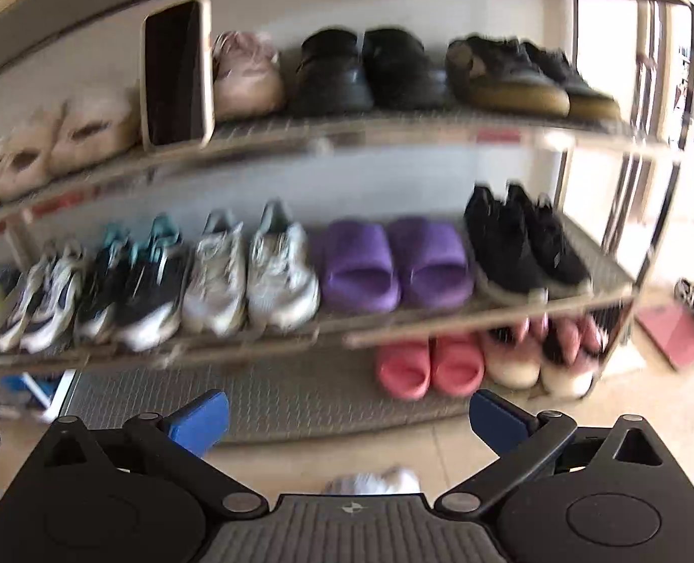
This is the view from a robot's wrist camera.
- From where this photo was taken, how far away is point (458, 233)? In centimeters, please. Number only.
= 54.5
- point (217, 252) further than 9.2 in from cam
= Yes
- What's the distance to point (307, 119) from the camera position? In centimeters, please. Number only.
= 36.4
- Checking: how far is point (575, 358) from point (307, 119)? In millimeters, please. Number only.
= 636
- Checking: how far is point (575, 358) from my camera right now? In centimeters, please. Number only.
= 61.9
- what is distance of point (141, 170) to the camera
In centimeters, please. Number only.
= 32.0
